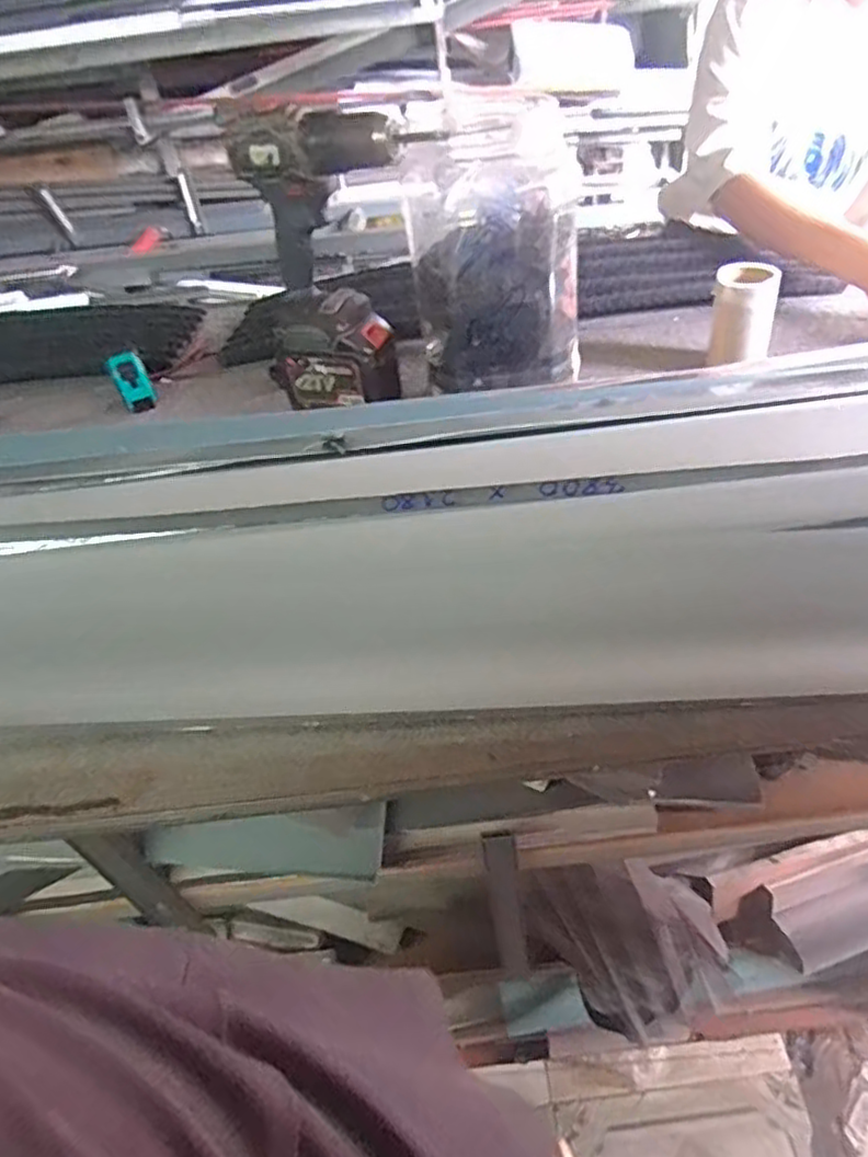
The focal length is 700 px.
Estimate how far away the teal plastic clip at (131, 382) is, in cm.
82.6
